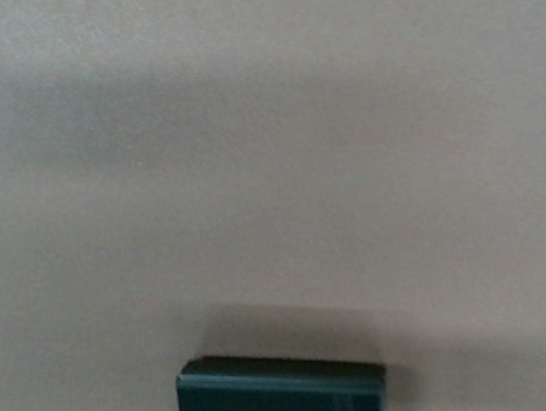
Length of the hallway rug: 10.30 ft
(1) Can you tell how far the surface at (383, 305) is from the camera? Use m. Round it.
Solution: 0.23
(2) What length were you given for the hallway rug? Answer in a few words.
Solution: 10.30 ft
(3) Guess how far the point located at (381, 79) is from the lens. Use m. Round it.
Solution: 0.21
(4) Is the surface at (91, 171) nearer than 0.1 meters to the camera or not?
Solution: no
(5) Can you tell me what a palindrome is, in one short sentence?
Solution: A palindrome is a word or phrase that reads the same forwards and backwards, such as "level".
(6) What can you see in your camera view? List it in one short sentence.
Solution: I can see a plain greyish-brown surface and a dark, straight-edged object partly cut off at the bottom edge.
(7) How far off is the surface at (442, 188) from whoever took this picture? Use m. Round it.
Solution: 0.21
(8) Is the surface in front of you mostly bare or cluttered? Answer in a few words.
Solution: Mostly bare
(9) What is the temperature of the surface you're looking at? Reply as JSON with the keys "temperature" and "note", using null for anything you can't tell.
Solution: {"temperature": null, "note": "I can't tell the temperature from a photo."}
